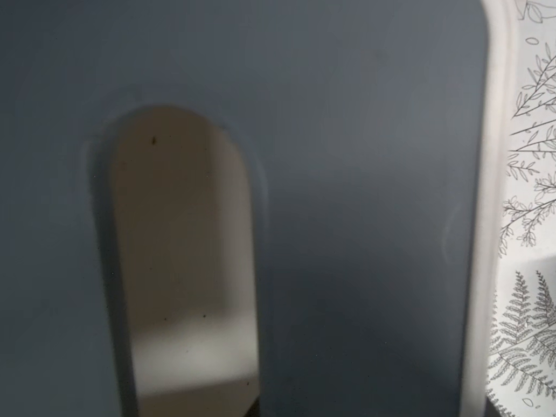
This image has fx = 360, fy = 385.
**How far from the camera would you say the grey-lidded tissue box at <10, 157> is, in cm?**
The depth is 8 cm.

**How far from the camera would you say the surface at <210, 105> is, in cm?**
The depth is 6 cm.

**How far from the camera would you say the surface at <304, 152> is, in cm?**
The depth is 6 cm.

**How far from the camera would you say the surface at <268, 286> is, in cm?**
The depth is 7 cm.

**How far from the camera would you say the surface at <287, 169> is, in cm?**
The depth is 6 cm.

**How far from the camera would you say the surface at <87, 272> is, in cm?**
The depth is 8 cm.

